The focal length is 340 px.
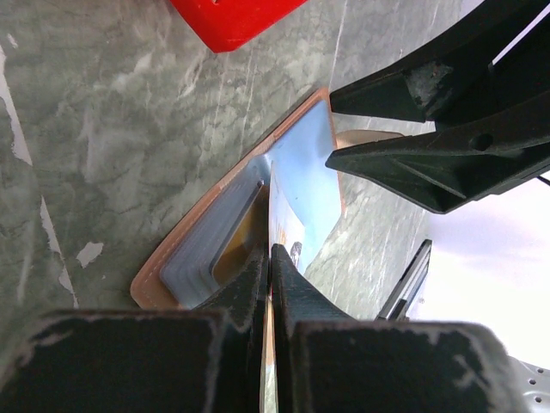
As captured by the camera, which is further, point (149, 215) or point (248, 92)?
point (248, 92)

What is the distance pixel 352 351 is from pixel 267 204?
0.14m

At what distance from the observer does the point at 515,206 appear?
0.58m

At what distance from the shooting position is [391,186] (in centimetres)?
20.3

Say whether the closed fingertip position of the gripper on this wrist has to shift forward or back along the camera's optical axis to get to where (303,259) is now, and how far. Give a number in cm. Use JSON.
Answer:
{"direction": "forward", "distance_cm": 8.2}

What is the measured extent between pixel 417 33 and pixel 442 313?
617mm

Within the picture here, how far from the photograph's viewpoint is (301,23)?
0.592 ft

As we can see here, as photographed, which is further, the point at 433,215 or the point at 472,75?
the point at 433,215

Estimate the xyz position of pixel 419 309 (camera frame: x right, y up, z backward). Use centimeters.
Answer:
(32.6, -22.5, -74.8)

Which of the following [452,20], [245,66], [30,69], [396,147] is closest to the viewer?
[30,69]

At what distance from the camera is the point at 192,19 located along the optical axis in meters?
0.09

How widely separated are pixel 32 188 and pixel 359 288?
0.32 meters

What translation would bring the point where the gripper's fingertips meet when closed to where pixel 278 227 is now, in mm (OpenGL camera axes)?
(1, 9, -22)

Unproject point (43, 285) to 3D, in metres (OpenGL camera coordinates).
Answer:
(-0.070, -0.023, -0.101)

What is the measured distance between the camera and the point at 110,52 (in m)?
0.10

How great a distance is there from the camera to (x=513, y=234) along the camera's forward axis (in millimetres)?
597

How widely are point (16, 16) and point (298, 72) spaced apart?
0.436ft

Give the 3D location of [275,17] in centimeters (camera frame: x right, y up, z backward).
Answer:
(0.0, 5.5, -9.6)

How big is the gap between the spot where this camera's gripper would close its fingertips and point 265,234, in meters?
0.02

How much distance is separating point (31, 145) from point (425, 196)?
19.5 centimetres

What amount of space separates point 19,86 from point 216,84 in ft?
0.23

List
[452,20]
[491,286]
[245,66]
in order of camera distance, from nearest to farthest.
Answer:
[245,66], [452,20], [491,286]

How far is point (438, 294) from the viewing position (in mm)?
734

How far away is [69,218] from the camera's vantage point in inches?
4.07

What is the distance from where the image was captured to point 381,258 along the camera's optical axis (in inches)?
16.12

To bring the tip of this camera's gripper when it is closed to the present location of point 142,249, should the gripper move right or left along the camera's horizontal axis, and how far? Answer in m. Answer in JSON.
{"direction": "left", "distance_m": 0.051}

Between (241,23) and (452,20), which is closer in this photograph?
(241,23)
